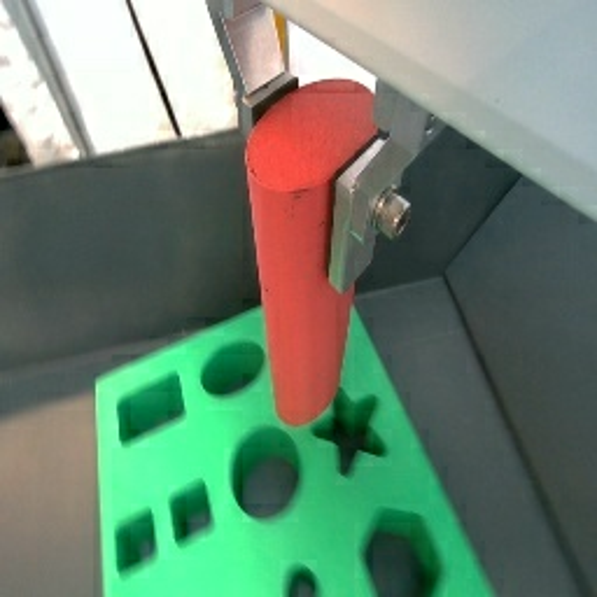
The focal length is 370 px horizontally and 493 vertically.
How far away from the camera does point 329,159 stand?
11.6 centimetres

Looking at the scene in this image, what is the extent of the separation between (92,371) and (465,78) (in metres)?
0.395

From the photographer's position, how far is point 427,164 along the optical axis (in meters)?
0.342

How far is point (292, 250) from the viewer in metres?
0.129

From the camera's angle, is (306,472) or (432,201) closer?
(306,472)

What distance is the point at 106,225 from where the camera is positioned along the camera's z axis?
32.4 centimetres

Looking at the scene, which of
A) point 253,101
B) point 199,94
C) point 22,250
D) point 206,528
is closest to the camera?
point 253,101

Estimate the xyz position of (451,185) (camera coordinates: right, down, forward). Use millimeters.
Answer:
(158, -84, 358)

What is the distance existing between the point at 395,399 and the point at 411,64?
24.4cm

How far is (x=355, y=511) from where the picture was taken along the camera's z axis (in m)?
0.251

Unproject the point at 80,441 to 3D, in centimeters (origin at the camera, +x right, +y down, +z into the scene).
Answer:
(-19.7, 10.0, 33.5)

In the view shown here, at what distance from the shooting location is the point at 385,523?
27.2 centimetres

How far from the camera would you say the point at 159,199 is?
1.058 feet

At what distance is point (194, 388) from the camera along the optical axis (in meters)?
0.301

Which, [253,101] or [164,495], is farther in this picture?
[164,495]

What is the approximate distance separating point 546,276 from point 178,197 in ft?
1.096

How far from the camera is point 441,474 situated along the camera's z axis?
1.012ft

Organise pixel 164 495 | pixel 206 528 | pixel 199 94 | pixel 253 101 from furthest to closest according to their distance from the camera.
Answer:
pixel 199 94 → pixel 206 528 → pixel 164 495 → pixel 253 101

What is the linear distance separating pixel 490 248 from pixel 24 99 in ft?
1.462

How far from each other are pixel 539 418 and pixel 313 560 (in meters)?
0.213

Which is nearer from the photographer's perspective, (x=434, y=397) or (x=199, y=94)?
(x=434, y=397)

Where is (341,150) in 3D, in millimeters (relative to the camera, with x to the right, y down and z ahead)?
(16, -36, 118)

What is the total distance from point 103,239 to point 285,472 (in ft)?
0.743
